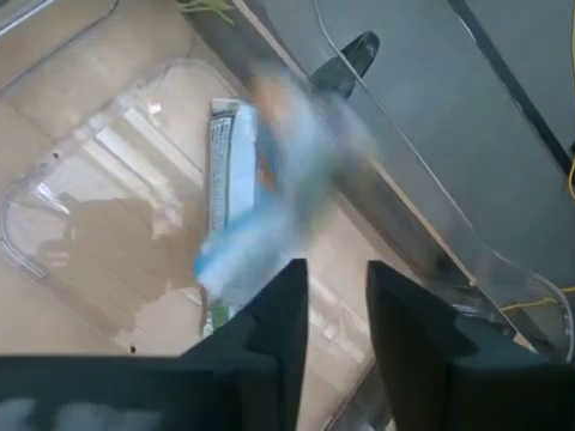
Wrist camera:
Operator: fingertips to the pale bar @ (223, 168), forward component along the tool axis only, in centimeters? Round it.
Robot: 11
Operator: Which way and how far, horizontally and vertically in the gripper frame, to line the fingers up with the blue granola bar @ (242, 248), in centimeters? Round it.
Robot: left: 4, down: 3
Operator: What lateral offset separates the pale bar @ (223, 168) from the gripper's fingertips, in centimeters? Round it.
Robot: left: 5
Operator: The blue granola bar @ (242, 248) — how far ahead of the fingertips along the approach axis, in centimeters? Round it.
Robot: 9
